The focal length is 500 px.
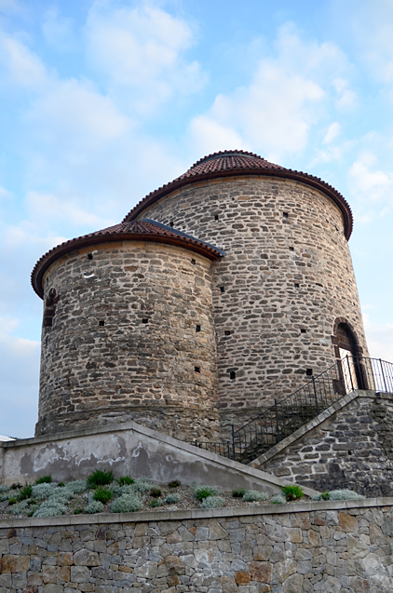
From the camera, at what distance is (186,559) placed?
6.32m

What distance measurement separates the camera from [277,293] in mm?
14564

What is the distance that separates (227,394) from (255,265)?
3943mm

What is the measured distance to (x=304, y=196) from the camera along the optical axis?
53.6 feet

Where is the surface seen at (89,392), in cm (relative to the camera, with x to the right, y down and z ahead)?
(-259, 233, 1211)

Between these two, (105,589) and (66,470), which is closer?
(105,589)

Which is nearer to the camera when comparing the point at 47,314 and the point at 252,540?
the point at 252,540

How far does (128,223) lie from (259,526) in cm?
1013

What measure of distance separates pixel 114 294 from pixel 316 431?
19.8 ft

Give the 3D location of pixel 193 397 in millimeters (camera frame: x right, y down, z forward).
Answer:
(-83, 2582, 12648)

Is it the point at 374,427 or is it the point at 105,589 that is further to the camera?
the point at 374,427

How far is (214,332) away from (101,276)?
3.52 metres

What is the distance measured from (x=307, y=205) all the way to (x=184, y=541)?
40.1 ft

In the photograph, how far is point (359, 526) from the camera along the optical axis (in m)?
6.99

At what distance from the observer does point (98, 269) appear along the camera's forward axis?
13389 millimetres

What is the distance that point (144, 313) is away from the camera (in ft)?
42.1

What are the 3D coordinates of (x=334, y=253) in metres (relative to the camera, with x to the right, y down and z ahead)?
(4.51, -1.40, 16.26)

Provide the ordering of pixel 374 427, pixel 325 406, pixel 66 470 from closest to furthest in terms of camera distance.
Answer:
1. pixel 66 470
2. pixel 374 427
3. pixel 325 406

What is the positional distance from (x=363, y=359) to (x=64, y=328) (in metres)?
8.96

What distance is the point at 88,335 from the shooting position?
12655mm

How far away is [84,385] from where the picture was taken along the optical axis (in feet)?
40.1

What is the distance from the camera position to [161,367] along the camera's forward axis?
12388 mm

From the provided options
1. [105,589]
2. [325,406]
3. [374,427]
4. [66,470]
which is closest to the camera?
[105,589]
